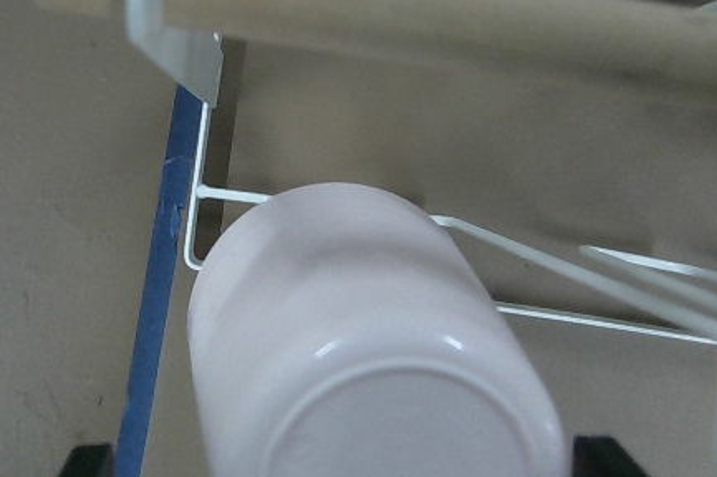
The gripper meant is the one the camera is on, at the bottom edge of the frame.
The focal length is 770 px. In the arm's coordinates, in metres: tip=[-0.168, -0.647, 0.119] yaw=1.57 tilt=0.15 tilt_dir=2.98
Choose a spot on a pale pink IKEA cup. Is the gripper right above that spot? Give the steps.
Pale pink IKEA cup: pixel (386, 446)
Going straight down, the gripper lands at: (338, 459)
Offset right in the picture ≈ 0.004 m
Offset up in the picture ≈ 0.016 m
Picture right, in the arm's axes = (cos(yaw), sin(yaw)) = (cos(1.57), sin(1.57)) = (0.001, 1.000)
Picture up, in the arm's axes = (-sin(yaw), cos(yaw)) = (-1.000, 0.001)
Move = offset right × picture right + offset up × picture up = 0.004 × (0.001, 1.000) + 0.016 × (-1.000, 0.001) = (-0.016, 0.004) m
Goal = tip + move = (-0.168, -0.647) + (-0.016, 0.004) = (-0.184, -0.643) m
Length of the move = √((-0.016)² + 0.004²) = 0.016 m
Lined up (within 0.02 m)? 0.016 < 0.02, so yes
